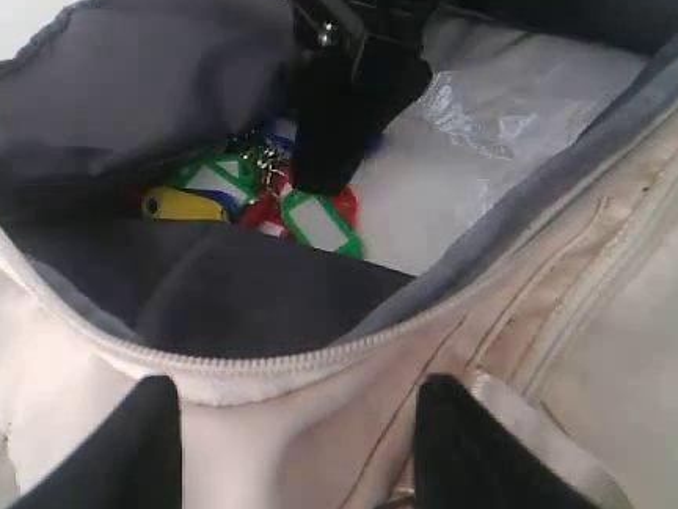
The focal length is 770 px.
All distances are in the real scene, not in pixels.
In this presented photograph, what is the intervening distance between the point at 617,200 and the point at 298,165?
0.14m

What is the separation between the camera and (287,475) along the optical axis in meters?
0.16

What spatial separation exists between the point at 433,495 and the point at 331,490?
0.07 m

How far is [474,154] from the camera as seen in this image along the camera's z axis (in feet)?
1.11

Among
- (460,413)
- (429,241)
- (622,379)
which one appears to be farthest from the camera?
(429,241)

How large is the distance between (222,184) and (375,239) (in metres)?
0.07

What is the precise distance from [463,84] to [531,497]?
302 mm

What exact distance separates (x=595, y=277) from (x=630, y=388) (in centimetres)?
3.7

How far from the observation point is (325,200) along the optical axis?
331 mm

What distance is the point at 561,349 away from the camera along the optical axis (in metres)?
0.21

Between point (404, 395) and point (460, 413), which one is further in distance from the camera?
point (404, 395)

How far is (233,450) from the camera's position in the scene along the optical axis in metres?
0.16

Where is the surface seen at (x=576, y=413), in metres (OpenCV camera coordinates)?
(0.065, 0.044, 0.220)

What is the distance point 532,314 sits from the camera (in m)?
0.21

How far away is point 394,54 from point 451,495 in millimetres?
216

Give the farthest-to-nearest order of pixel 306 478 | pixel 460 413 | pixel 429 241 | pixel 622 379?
pixel 429 241, pixel 622 379, pixel 306 478, pixel 460 413

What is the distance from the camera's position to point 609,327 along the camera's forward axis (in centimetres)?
22.4

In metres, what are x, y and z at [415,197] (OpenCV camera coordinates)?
(0.032, -0.024, 0.331)

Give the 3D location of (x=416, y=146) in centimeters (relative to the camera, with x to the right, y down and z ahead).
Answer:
(3.5, -4.8, 34.7)

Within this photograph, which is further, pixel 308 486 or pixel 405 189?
pixel 405 189

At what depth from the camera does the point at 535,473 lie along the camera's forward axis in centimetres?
9.0

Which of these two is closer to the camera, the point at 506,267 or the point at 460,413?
the point at 460,413

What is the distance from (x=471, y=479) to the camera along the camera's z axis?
3.54 inches
